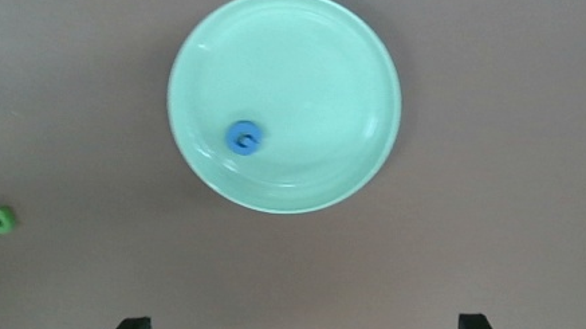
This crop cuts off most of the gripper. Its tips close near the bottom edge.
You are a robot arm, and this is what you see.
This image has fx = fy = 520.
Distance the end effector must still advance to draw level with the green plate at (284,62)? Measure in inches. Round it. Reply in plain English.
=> Close to 12 inches.
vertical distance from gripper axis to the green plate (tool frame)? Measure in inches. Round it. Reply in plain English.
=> Move 3 inches up.
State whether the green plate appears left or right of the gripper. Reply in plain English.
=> From what I can see, left.
